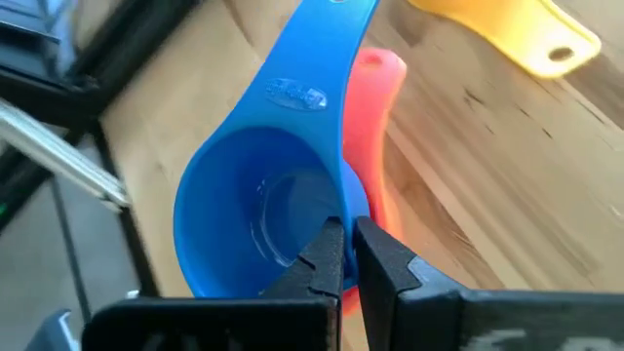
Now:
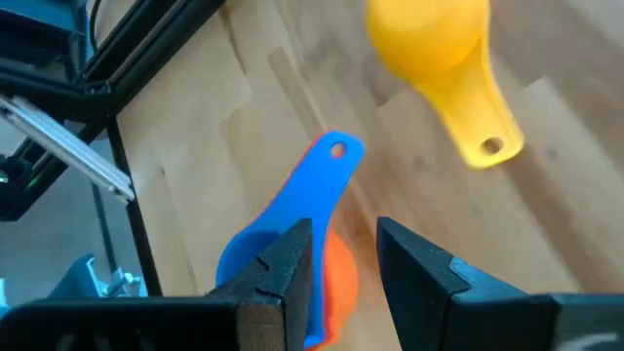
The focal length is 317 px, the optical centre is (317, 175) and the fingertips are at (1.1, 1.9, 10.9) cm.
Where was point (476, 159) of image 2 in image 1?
[546, 67]
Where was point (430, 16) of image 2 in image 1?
out of view
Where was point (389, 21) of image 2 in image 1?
out of view
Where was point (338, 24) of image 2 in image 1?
out of view
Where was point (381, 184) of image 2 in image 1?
[430, 129]
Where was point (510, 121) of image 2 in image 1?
[578, 22]
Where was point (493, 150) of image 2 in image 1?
[563, 58]
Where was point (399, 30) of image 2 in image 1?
out of view
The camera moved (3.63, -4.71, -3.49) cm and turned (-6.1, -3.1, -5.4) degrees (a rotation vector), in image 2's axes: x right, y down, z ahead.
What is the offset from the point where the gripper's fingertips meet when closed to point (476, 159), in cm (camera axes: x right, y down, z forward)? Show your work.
Same point in image 1: (546, 67)
Lens distortion: small
With the camera's turn undone = (546, 67) rotated by (6.1, 3.1, 5.4) degrees = (595, 47)
Disparity in x = 595 − 476 = 119 px
Pixels from centre = 595 − 317 = 278 px
Depth = (focal length × move right − pixels from centre × move ahead) ÷ disparity = (317 × 3.63 − 278 × (-3.49)) ÷ 119 = (1150.71 − (-970.22)) ÷ 119 = 2120.93 ÷ 119 = 17.8 cm
Right of the camera = (x − centre x) × depth ÷ focal length = (476 − 317) × 17.8 ÷ 317 = 8.9 cm
Down from the camera = (y − centre y) × depth ÷ focal length = (159 − 175) × 17.8 ÷ 317 = -0.9 cm
Offset = (right, down, depth) − fingertips = (8.9, -0.9, 17.8) − (1.1, 1.9, 10.9) = (7.8, -2.8, 6.9) cm
Between the fingers? no
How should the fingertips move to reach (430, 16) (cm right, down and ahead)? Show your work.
Same point in image 1: out of view, so can't triangulate
Depth by eye ≈ 17.0 cm
Right of the camera ≈ 6.1 cm
Down from the camera ≈ -8.7 cm
Offset = (right, down, depth) − fingertips = (6.1, -8.7, 17.0) − (1.1, 1.9, 10.9) = (5.0, -10.6, 6.1) cm
Between the fingers? no
